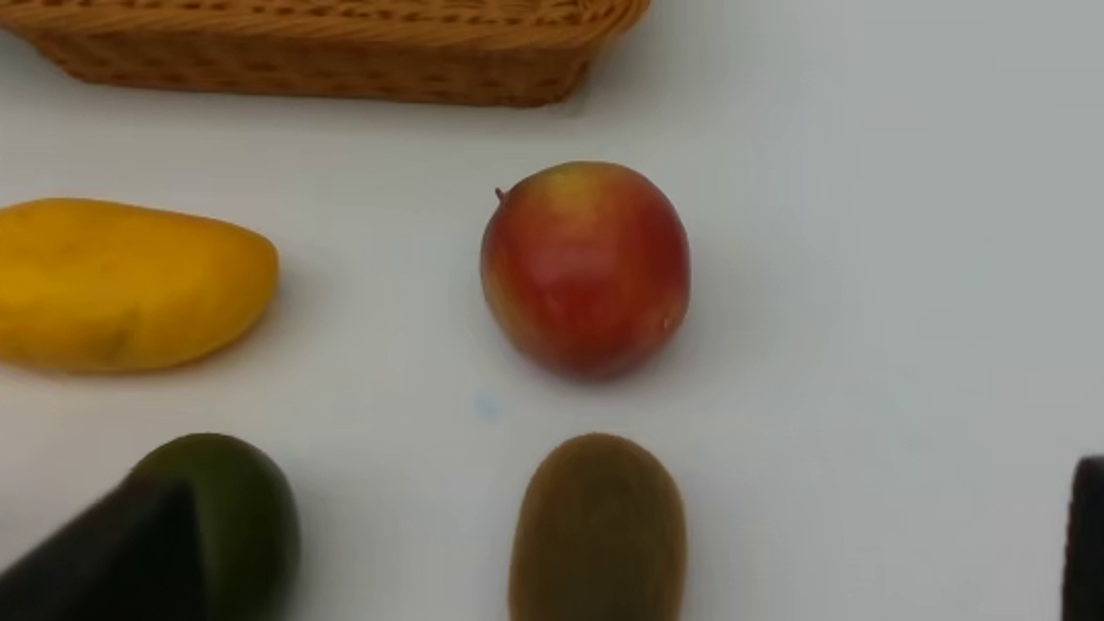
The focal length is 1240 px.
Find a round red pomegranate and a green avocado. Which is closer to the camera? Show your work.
Round red pomegranate: pixel (587, 271), depth ≈ 41.3 cm
Green avocado: pixel (225, 537), depth ≈ 36.7 cm
Comparison: 36.7 < 41.3
Answer: green avocado
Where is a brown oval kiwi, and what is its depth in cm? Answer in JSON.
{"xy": [597, 558], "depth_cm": 36.8}
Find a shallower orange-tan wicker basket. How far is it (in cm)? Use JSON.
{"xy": [331, 54], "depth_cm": 52.3}
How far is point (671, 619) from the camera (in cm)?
36.4
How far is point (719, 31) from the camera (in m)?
0.604
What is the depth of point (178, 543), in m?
0.107
